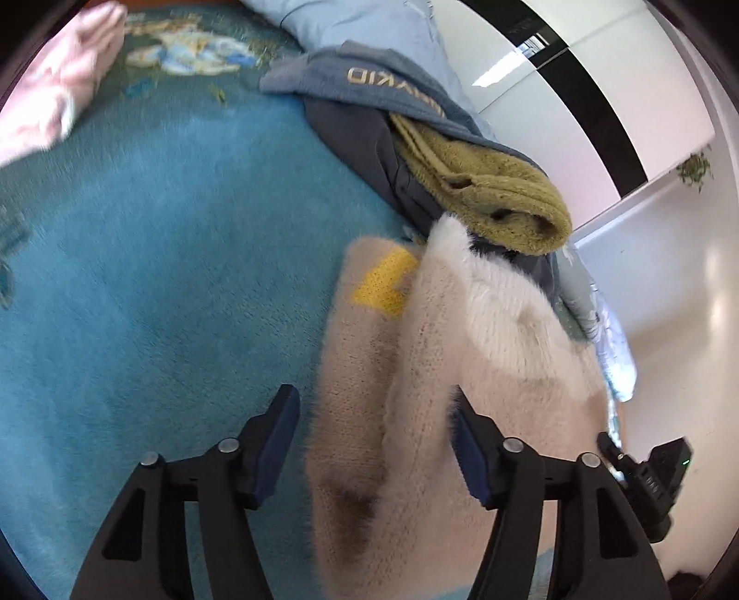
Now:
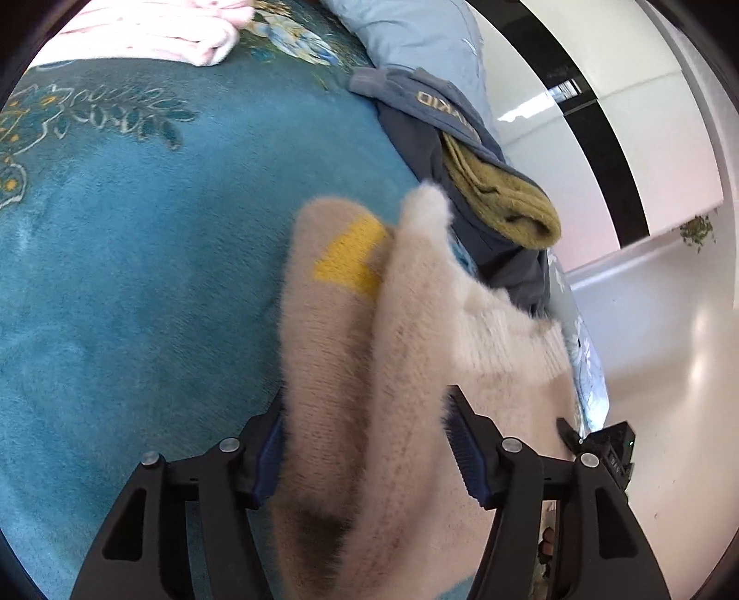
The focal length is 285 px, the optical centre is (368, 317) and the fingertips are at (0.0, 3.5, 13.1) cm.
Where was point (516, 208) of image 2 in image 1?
[504, 203]
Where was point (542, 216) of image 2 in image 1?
[543, 208]
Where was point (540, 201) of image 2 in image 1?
[535, 185]
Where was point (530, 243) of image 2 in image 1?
[529, 247]
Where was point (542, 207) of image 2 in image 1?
[541, 194]
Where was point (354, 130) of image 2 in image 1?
[263, 144]
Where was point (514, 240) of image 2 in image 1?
[506, 245]
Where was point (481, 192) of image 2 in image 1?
[452, 186]
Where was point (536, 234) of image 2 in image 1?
[537, 233]
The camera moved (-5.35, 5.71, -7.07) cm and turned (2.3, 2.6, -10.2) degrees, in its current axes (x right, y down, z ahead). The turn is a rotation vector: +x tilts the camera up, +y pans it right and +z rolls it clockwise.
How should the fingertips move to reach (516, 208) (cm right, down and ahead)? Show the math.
Match in image 1: (504, 203)
Lens distortion: too large to triangulate
Estimated depth ~ 24.7 cm
Right of the camera ~ 15.2 cm
Down from the camera ~ -11.1 cm
From the fingertips = (right, down, depth) - fingertips = (15.2, -11.1, 24.7) - (0.0, 3.5, 13.1) = (15.2, -14.6, 11.6) cm
Is that point where the fingertips would close? no
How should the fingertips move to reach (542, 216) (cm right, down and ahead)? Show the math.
Match in image 1: (543, 208)
Lens distortion: too large to triangulate
Estimated depth ~ 23.6 cm
Right of the camera ~ 17.7 cm
Down from the camera ~ -10.3 cm
From the fingertips = (right, down, depth) - fingertips = (17.7, -10.3, 23.6) - (0.0, 3.5, 13.1) = (17.7, -13.8, 10.5) cm
Is that point where the fingertips would close? no
